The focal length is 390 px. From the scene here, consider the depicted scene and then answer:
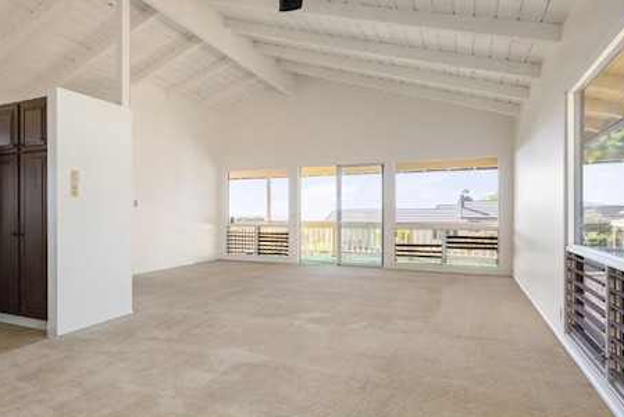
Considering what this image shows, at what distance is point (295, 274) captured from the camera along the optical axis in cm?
685

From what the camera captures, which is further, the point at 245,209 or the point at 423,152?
the point at 245,209

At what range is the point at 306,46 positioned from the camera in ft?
20.0

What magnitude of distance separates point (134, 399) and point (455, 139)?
6452 mm

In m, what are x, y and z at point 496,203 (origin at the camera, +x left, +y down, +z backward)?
(-3.23, -0.08, -6.78)

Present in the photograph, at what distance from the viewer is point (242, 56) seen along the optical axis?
6382 mm

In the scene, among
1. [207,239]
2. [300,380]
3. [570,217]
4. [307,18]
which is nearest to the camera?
[300,380]

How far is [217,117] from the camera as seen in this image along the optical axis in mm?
8932

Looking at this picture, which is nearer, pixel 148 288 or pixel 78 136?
pixel 78 136

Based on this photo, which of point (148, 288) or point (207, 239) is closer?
point (148, 288)

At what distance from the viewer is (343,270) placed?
287 inches

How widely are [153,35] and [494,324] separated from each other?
5.89 meters

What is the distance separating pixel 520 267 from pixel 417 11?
3.89m

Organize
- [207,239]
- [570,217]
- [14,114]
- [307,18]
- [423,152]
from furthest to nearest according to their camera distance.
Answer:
[207,239] > [423,152] > [307,18] > [14,114] > [570,217]

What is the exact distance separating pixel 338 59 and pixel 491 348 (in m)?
4.73

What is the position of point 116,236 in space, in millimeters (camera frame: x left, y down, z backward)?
(2089, 306, -4075)

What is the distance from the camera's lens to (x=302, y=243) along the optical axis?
8277mm

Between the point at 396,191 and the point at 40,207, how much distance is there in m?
5.71

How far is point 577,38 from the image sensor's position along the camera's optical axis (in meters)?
2.95

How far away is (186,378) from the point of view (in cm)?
254

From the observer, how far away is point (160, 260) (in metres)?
7.33

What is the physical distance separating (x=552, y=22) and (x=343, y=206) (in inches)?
196

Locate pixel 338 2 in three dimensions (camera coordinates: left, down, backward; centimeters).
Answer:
(-28, -221, -421)
